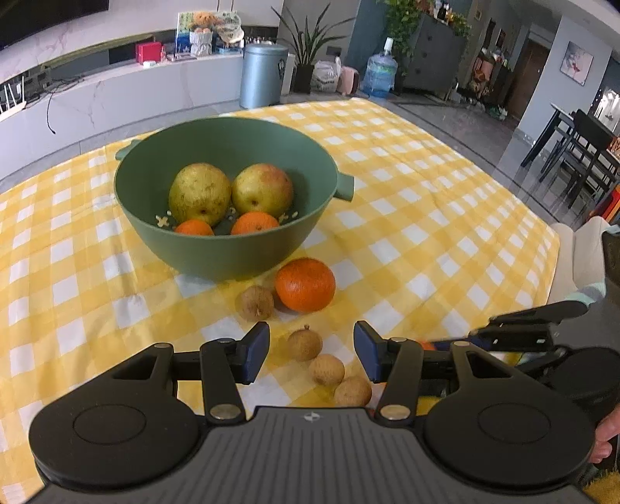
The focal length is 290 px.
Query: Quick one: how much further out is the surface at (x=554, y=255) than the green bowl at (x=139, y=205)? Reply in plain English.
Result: The depth gap between the green bowl at (x=139, y=205) and the farther surface at (x=554, y=255) is 17 cm.
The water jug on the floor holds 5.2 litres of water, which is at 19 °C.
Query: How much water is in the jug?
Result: The jug holds 5.2 litres of water.
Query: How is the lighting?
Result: Bright and even indoors
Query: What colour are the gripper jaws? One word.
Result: Black
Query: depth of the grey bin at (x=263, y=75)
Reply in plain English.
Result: From the look of it, the grey bin at (x=263, y=75) is 137 cm from the camera.
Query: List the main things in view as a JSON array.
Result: ["bowl", "pears", "oranges", "small round brown fruits", "checked tablecloth", "black grippers", "bin", "water jug", "potted plants", "chairs"]
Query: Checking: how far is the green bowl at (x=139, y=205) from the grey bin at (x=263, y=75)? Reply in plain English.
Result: The real-world distance between the green bowl at (x=139, y=205) and the grey bin at (x=263, y=75) is approximately 150 cm.
